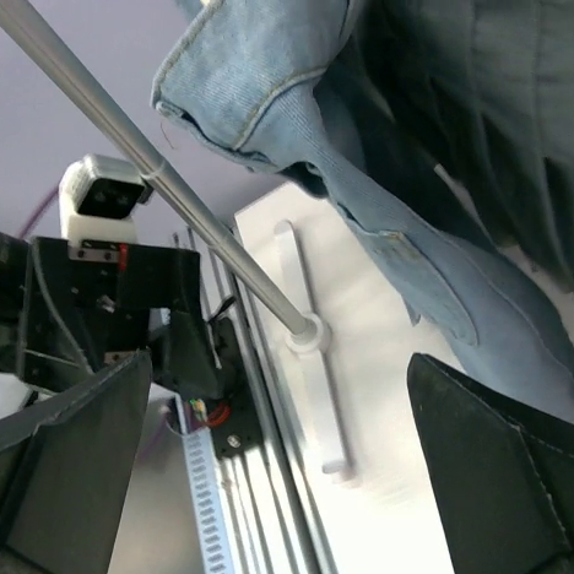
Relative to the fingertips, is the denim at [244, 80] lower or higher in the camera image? higher
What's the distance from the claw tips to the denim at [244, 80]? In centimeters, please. 10.3
